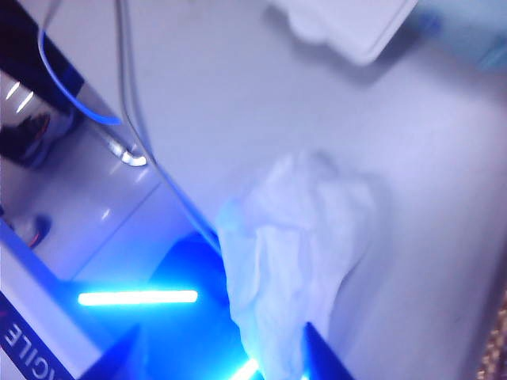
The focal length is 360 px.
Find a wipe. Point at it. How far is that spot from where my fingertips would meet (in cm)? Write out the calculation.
Where the fingertips would meet: at (224, 329), depth ~ 9.6 cm
Wipe: at (293, 237), depth ~ 18.9 cm
Ahead = object depth - fingertip depth = 18.9 - 9.6 = 9.3 cm
Right of the fingertips ~ 2.8 cm
Down from the fingertips ~ -1.2 cm
Total distance = sqrt(ahead**2 + right**2 + down**2) = sqrt(9.3**2 + 2.8**2 + (-1.2)**2) = 9.8 cm
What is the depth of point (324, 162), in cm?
22.1
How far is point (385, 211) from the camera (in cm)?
20.5
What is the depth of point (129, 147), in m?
1.173
